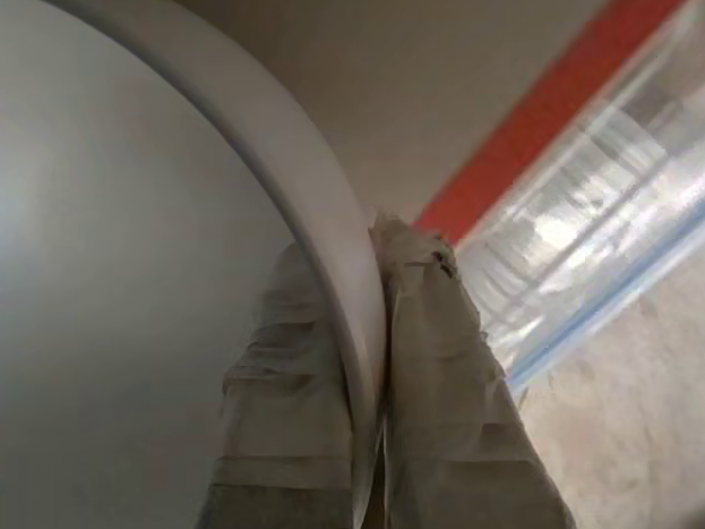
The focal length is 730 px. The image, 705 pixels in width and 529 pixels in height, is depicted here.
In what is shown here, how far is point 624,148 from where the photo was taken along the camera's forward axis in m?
0.334

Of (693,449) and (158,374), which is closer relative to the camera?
(158,374)

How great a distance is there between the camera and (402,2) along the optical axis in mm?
144

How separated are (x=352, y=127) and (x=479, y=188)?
31 mm

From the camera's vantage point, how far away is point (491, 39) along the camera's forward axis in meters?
0.139

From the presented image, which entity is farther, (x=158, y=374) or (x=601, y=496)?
(x=601, y=496)

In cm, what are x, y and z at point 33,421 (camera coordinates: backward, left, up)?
(-15.7, 7.2, -3.5)

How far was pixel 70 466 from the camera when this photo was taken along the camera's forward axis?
0.511 feet

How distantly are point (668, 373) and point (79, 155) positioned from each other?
626 mm

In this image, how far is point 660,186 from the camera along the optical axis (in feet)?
1.065

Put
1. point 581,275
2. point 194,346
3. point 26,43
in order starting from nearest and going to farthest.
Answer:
point 26,43 < point 194,346 < point 581,275

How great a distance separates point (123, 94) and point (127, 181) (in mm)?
20

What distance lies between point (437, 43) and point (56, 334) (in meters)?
0.103

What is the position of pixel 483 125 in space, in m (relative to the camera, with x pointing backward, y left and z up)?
(-0.143, -0.025, 0.027)

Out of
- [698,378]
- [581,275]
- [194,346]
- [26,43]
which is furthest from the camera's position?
[698,378]

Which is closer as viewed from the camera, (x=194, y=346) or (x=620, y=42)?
(x=620, y=42)

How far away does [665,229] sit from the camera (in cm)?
32.4

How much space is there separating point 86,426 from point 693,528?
0.689m

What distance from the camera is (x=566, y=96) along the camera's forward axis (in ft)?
0.436

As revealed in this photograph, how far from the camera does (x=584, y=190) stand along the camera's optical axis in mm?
344

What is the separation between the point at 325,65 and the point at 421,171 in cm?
3.0

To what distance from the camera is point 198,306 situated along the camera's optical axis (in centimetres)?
15.7

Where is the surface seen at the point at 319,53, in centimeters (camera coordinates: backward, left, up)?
(-15.2, 0.7, 4.3)
